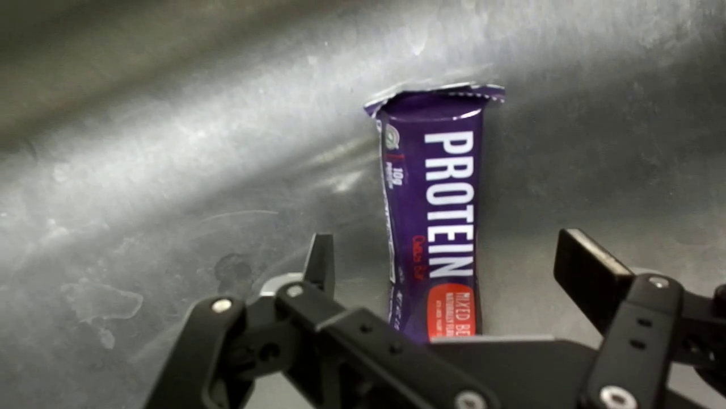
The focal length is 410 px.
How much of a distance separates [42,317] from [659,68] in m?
0.28

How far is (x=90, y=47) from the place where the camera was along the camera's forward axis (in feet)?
0.51

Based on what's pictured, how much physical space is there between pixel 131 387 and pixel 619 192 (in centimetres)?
24.5

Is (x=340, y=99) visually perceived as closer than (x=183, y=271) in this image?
Yes

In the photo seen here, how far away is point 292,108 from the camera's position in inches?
6.47

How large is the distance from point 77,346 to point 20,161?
0.09 m

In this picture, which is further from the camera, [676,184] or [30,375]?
[30,375]

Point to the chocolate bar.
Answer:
(434, 205)

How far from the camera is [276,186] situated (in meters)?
0.17

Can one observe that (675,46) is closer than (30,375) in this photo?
Yes

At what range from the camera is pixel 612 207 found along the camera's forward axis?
0.561 ft

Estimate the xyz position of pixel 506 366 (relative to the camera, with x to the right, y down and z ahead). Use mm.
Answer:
(29, 35, 86)

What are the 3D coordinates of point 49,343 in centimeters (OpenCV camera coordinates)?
(-15.3, 6.9, 19.9)

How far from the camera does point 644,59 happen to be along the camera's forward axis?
0.500 ft

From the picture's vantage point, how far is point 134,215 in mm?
180

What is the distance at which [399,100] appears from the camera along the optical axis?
0.15m

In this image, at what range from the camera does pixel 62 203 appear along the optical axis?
7.03 inches
